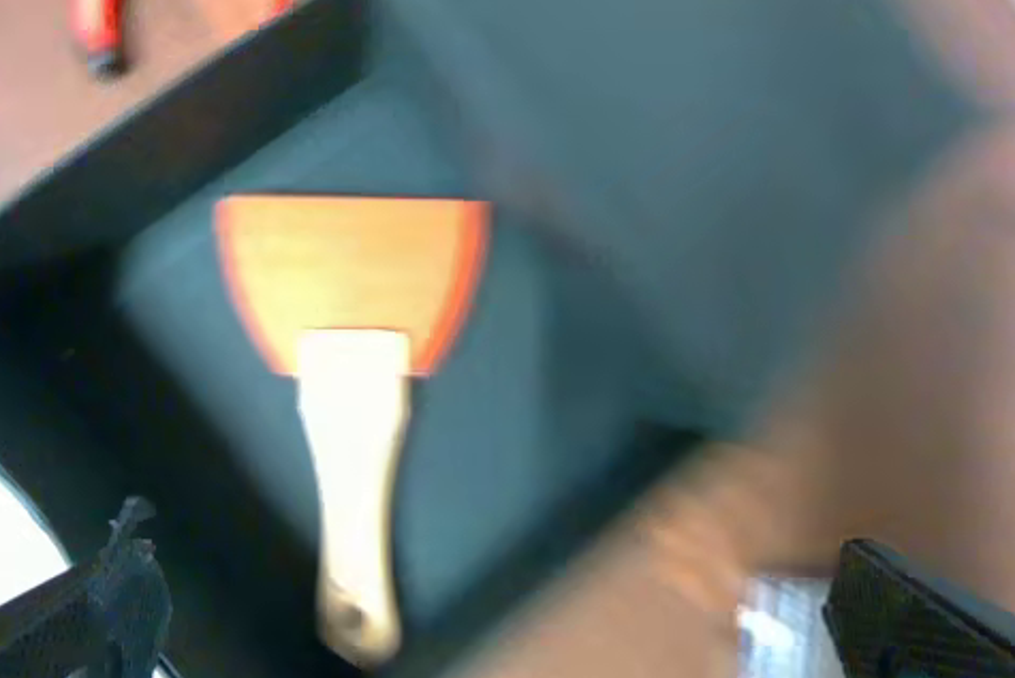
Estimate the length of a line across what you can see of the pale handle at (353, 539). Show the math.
Actual size ≈ 13.6 cm
Opposite edges: (353, 330), (353, 661)
Size in the image = 661 − 330 = 331 px
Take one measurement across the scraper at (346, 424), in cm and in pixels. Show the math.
Actual size ≈ 18.5 cm
Opposite edges: (340, 652), (352, 197)
Size in the image = √((352 − 340)² + (652 − 197)²) = 455 px
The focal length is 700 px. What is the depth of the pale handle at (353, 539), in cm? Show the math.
Distance = focal length × actual size / size in the image = 700 × 13.6 / 331 = 28.8 cm
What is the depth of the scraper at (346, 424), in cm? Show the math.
Distance = focal length × actual size / size in the image = 700 × 18.5 / 455 = 28.5 cm
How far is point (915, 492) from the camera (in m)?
0.336
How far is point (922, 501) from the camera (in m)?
0.337
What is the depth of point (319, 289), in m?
0.275
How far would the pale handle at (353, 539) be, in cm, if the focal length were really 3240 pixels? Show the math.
Distance = focal length × actual size / size in the image = 3240 × 13.6 / 331 = 133.1 cm
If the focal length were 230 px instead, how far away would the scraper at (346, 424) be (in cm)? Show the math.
Distance = focal length × actual size / size in the image = 230 × 18.5 / 455 = 9.4 cm
